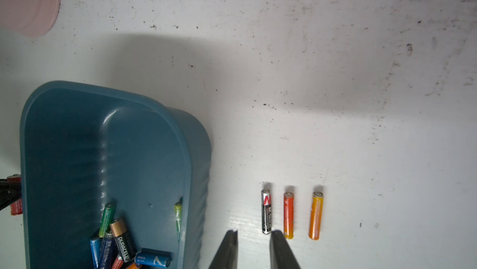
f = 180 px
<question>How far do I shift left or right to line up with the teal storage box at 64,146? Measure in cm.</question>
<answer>19 centimetres left</answer>
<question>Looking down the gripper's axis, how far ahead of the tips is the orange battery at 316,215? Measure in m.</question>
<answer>0.06 metres</answer>
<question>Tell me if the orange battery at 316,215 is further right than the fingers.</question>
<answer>yes</answer>
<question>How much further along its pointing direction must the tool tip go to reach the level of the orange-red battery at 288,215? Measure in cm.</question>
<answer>6 centimetres</answer>
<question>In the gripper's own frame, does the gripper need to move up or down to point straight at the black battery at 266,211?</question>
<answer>down</answer>
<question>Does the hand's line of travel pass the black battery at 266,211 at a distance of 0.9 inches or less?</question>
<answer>no</answer>
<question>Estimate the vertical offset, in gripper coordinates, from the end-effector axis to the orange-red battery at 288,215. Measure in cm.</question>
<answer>5 centimetres down</answer>
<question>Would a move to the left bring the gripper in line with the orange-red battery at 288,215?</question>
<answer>no</answer>
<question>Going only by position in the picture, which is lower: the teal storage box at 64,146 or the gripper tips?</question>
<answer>the gripper tips</answer>
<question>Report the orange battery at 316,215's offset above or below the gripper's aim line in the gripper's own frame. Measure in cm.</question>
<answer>5 centimetres down</answer>
